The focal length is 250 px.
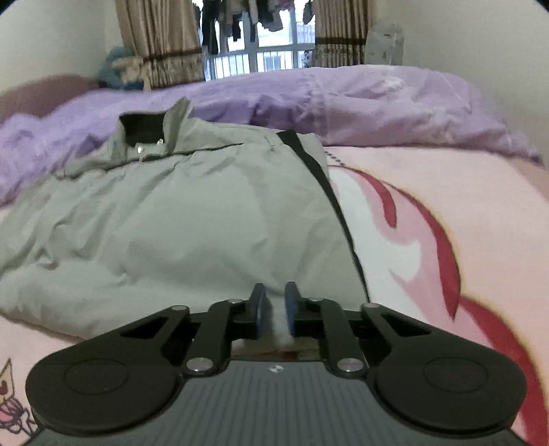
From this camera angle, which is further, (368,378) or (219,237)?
(219,237)

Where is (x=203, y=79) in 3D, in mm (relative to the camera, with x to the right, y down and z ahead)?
(-663, -1388, 1984)

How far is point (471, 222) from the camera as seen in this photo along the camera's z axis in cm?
20.9

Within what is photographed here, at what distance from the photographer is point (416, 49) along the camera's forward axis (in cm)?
139.8

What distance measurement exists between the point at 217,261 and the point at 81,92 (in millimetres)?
2210

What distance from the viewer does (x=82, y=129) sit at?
0.56 metres

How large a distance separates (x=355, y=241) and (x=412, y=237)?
0.06 metres

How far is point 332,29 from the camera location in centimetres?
171.3

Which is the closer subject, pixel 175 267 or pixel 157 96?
pixel 175 267

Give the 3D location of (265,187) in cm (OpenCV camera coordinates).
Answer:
(-0.8, -3.4, 20.4)

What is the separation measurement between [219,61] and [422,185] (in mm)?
3843

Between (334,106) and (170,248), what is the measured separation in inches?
13.09

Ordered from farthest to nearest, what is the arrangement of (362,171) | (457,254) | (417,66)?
(417,66)
(362,171)
(457,254)

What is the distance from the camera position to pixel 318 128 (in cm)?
38.0

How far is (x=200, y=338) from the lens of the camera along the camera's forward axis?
67 millimetres

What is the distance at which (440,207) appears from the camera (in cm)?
23.6

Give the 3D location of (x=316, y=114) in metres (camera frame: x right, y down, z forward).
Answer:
(0.065, -0.184, 0.371)

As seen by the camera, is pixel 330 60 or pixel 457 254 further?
pixel 330 60

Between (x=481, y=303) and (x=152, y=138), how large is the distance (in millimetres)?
503

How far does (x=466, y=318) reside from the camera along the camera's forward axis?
0.440 ft

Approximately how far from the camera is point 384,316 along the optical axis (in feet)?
0.26

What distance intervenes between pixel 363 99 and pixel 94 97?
1.66 meters

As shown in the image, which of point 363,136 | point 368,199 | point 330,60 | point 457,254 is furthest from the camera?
point 330,60
